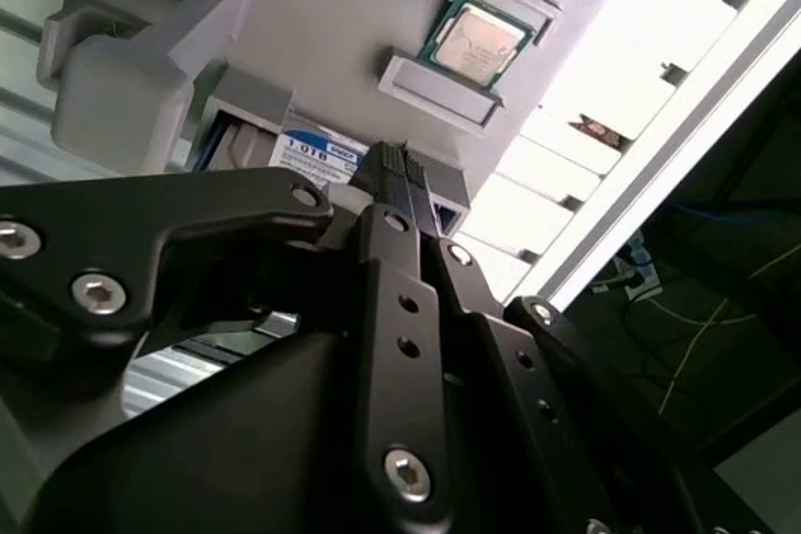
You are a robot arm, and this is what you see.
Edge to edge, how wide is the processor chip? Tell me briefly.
For the processor chip, the width is 3.6 cm.
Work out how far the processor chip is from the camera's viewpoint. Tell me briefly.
The distance between the lens and the processor chip is 26.3 cm.
